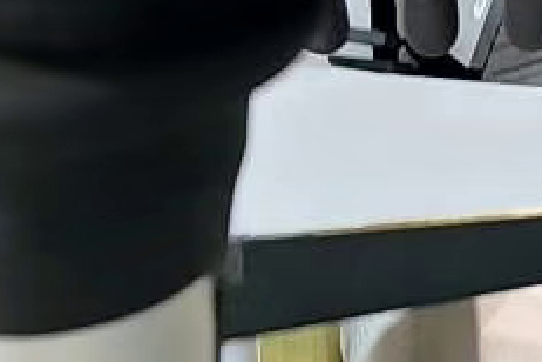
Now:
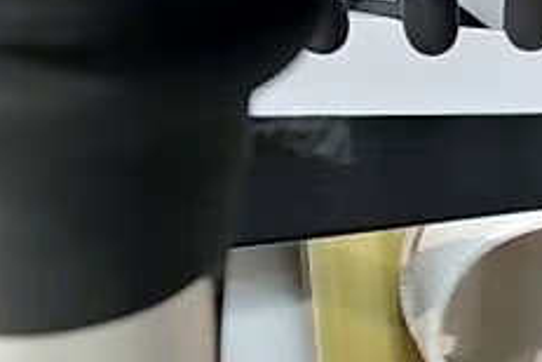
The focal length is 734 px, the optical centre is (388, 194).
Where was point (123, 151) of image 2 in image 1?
on the gripper
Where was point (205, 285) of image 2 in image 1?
on the gripper
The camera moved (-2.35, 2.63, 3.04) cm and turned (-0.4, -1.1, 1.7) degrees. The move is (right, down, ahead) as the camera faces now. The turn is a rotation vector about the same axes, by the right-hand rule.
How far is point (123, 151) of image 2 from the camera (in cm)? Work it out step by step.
Match in image 1: it moves with the camera, so can't triangulate
Depth by eye ≈ 4.9 cm
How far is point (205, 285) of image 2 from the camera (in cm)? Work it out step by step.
Match in image 1: it moves with the camera, so can't triangulate
Depth by eye ≈ 6.0 cm
